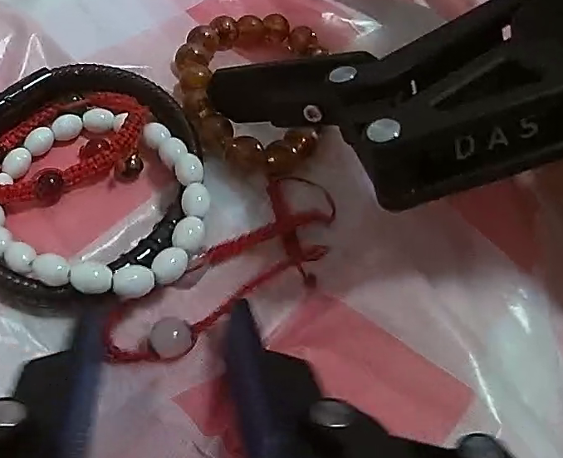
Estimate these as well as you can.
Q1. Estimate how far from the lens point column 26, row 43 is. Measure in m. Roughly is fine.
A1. 0.15

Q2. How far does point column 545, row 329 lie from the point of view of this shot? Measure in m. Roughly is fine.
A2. 0.16

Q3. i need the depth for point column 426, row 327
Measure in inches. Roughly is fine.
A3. 5

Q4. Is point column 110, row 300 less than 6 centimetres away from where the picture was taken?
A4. No

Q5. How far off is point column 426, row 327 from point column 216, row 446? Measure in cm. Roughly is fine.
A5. 6

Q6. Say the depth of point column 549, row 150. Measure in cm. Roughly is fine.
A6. 10

